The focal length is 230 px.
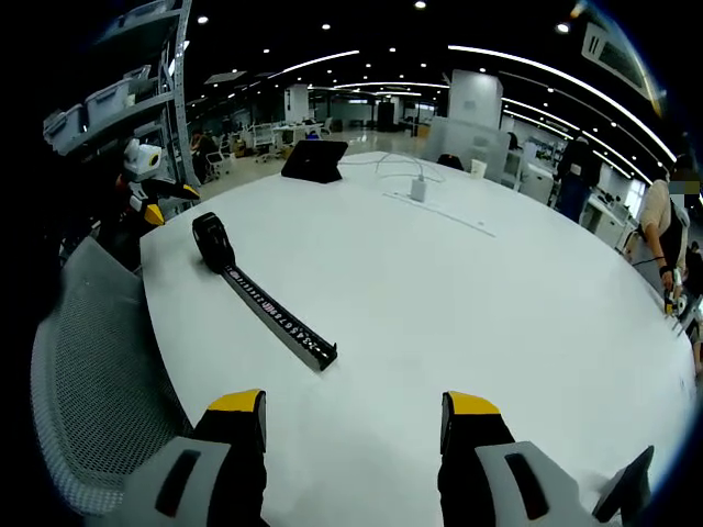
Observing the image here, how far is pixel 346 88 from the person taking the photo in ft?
14.85

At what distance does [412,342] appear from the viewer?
0.23 m

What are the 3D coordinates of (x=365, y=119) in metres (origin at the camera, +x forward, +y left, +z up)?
(4.930, -0.292, 4.074)

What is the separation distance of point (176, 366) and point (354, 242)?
315 mm

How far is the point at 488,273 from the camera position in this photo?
314 mm

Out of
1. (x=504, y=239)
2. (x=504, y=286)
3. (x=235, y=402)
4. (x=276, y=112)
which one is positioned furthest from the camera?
(x=276, y=112)

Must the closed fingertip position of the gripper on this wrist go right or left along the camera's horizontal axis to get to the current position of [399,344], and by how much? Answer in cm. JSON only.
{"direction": "right", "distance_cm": 4.3}

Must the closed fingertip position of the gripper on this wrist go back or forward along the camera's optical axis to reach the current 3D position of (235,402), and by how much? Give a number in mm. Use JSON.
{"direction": "back", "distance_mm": 42}

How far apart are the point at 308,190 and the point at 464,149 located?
0.90 metres

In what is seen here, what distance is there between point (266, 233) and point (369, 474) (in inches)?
15.70

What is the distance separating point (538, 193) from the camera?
1.41 meters

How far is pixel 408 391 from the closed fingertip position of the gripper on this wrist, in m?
0.09

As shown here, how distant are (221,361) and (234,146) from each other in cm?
553.0

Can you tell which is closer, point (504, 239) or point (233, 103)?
point (504, 239)

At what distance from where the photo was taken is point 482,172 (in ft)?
2.34

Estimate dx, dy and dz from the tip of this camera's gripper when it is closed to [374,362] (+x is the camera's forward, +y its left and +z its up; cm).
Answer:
(9.1, -1.6, -2.0)

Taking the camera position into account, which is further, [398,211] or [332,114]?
[332,114]

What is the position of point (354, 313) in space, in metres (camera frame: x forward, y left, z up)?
(0.264, -0.001, -0.040)

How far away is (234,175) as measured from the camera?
10.892 feet

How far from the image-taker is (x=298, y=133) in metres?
3.78

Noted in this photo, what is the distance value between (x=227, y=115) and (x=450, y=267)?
6248 millimetres

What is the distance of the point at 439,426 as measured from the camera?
0.537 feet

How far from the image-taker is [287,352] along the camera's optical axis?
0.22m

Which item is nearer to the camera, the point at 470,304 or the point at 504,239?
the point at 470,304

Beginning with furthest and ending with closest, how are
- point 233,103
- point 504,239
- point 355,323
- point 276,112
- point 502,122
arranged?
point 276,112 > point 233,103 > point 502,122 > point 504,239 > point 355,323

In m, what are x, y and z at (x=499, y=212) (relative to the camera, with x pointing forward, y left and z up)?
(0.494, -0.371, 0.169)

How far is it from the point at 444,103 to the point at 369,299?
5.73 metres
